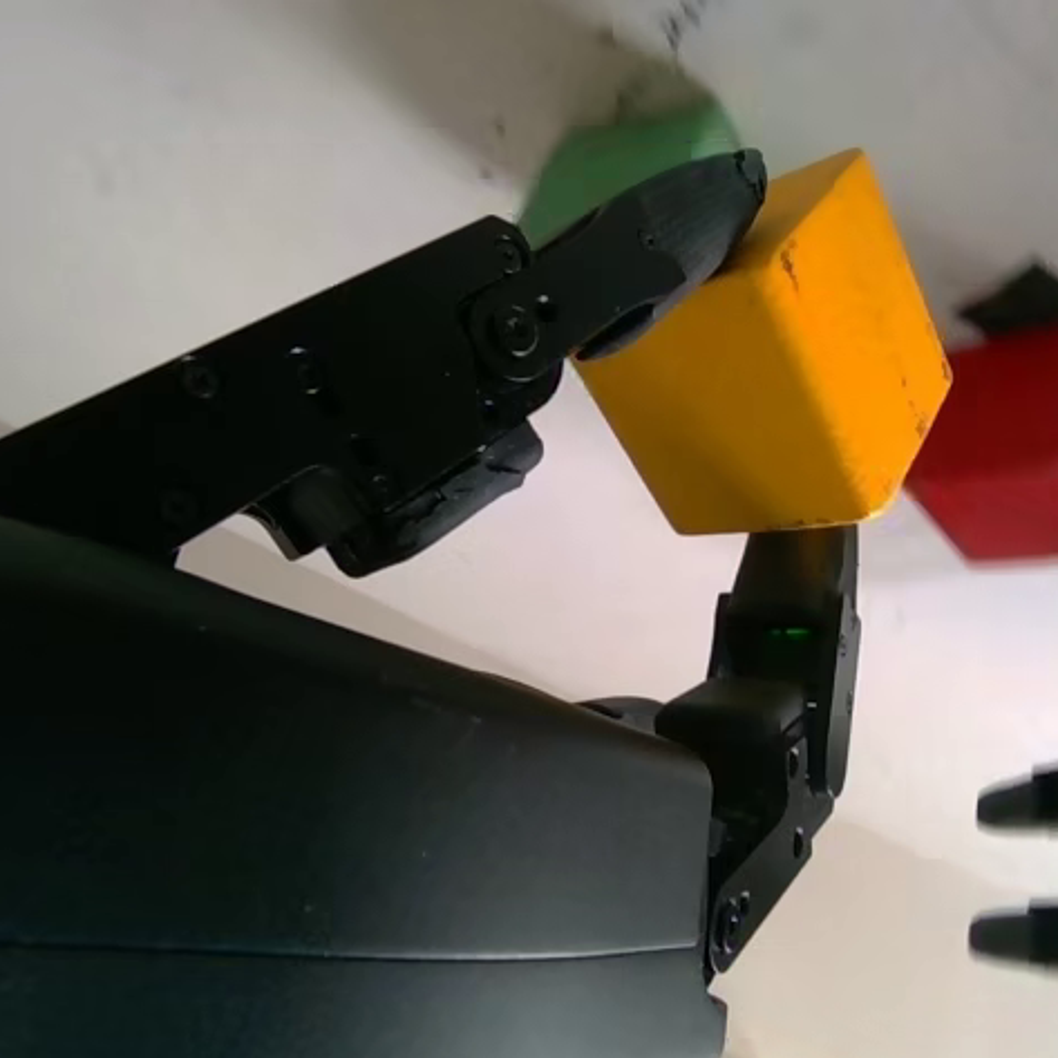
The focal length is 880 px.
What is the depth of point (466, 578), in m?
0.59
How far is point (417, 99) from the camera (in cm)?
23.7
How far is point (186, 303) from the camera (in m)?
0.38
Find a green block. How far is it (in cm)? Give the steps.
Position in the image: (627, 159)
Endpoints: (522, 204), (722, 108)
Apparent size = sqrt((722 - 522)^2 + (204 - 108)^2) = 222 px
Real size ≈ 5.4 cm
Distance = focal length * real size / apparent size = 880 * 5.4 / 222 = 21.4 cm
